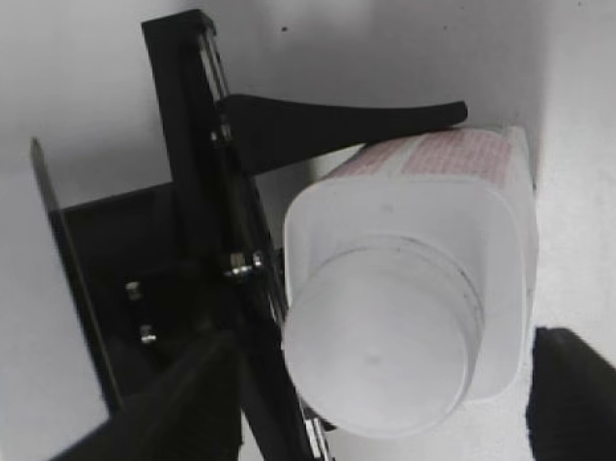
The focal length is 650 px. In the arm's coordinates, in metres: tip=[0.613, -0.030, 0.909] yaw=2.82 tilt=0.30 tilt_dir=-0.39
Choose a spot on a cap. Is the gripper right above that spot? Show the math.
Cap: at (380, 337)
Going straight down, the gripper lands at: (394, 362)
Error right in the picture ≈ -0.004 m
Error up in the picture ≈ 0.005 m
Picture right, in the arm's axes = (cos(yaw), sin(yaw)) = (cos(2.82), sin(2.82)) = (-0.949, 0.316)
Picture up, in the arm's axes = (-sin(yaw), cos(yaw)) = (-0.316, -0.949)
Move = error right × picture right + error up × picture up = -0.004 × (-0.949, 0.316) + 0.005 × (-0.316, -0.949) = (0.002, -0.006) m
Goal = tip + move = (0.613, -0.030) + (0.002, -0.006) = (0.615, -0.036) m
Distance to move = √(0.002² + (-0.006)²) = 0.006 m
Lined up (within 0.02 m)? 0.006 < 0.02, so yes
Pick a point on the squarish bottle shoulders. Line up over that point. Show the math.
Squarish bottle shoulders: at (501, 233)
Going straight down, the gripper lands at: (394, 362)
Error right in the picture ≈ 0.015 m
Error up in the picture ≈ 0.017 m
Picture right, in the arm's axes = (cos(yaw), sin(yaw)) = (cos(2.82), sin(2.82)) = (-0.949, 0.316)
Picture up, in the arm's axes = (-sin(yaw), cos(yaw)) = (-0.316, -0.949)
Move = error right × picture right + error up × picture up = 0.015 × (-0.949, 0.316) + 0.017 × (-0.316, -0.949) = (-0.020, -0.011) m
Goal = tip + move = (0.613, -0.030) + (-0.020, -0.011) = (0.593, -0.041) m
Distance to move = √((-0.020)² + (-0.011)²) = 0.023 m
Lined up before moving (within 0.02 m)? 0.023 ≥ 0.02, so no
